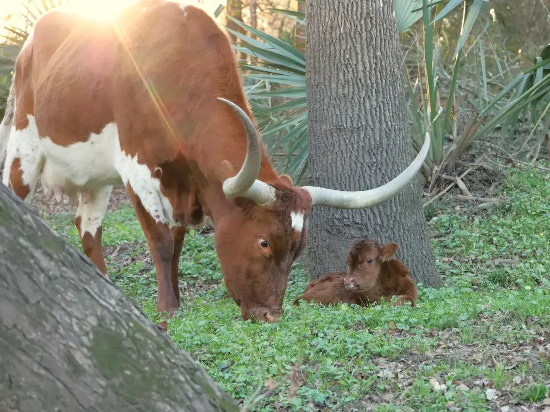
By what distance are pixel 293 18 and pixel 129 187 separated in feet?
12.5

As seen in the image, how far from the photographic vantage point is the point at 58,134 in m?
6.31

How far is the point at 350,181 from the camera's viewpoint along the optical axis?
19.9ft

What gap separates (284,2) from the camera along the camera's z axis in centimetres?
1572

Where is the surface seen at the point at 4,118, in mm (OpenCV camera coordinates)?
(-3124, -1008, 7301)

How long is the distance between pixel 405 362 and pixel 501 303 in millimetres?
1358

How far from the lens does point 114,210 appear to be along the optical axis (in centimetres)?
1359

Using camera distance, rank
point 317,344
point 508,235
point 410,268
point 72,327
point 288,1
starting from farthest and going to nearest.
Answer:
1. point 288,1
2. point 508,235
3. point 410,268
4. point 317,344
5. point 72,327

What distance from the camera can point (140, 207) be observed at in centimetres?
555

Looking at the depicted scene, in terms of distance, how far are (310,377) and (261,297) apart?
1.39m

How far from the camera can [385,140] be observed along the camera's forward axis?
238 inches

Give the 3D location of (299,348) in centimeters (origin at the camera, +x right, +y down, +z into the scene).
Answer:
(14, 81, 357)

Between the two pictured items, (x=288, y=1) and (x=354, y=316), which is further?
(x=288, y=1)

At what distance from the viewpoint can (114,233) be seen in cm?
985

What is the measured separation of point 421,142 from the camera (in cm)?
809

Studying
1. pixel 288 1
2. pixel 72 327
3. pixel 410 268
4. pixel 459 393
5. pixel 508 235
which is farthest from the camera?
pixel 288 1

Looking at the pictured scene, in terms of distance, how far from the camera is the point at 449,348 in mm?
3719

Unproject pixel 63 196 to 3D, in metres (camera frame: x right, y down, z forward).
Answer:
(-2.40, -0.11, 7.18)

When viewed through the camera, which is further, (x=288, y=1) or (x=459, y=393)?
(x=288, y=1)

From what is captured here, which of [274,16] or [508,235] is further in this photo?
[274,16]

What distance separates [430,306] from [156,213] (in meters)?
2.42

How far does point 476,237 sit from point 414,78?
198 inches

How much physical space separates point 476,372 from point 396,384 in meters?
0.42
